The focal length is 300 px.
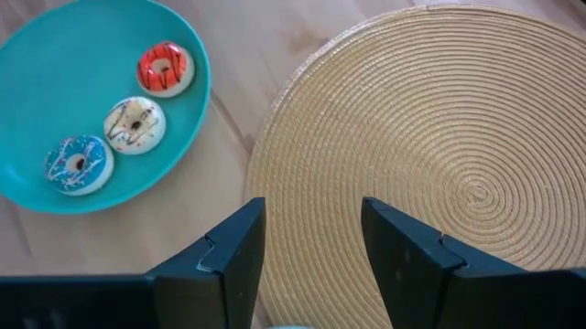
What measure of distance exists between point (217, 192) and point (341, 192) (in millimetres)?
99

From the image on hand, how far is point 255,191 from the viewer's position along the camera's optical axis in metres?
0.238

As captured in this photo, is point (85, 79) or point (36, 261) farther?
point (85, 79)

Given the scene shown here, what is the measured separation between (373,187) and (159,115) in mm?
180

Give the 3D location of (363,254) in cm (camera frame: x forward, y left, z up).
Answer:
(22.3, -5.4, -6.7)

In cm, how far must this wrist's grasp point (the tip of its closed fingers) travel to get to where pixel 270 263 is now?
13.0

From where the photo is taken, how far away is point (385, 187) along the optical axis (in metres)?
0.236

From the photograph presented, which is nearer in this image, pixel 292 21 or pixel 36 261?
pixel 36 261

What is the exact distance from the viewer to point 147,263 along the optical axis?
0.227m

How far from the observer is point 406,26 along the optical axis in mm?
276

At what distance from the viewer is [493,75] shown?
0.850ft

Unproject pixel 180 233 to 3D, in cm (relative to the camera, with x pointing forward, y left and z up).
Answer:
(23.2, 8.6, -5.4)

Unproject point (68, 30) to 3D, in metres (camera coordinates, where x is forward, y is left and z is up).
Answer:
(0.272, 0.205, 0.123)

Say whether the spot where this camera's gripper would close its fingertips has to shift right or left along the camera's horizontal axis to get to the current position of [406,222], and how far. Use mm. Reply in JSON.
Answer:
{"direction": "right", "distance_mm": 22}

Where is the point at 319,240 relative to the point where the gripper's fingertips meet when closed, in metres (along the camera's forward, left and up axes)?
(0.117, -0.010, -0.039)

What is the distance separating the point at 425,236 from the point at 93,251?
0.249 metres

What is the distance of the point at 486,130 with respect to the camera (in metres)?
0.245

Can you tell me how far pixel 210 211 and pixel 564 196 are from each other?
0.276 meters

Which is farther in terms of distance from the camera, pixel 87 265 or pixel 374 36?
pixel 374 36

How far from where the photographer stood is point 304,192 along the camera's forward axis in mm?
237

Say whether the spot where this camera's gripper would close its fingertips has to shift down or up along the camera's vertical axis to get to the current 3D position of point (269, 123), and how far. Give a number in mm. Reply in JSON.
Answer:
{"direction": "up", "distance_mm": 53}

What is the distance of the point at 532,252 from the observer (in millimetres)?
219

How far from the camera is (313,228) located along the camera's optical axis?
22.9 cm

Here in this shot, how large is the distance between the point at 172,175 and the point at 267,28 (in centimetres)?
16.1

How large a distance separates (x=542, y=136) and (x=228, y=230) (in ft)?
0.917
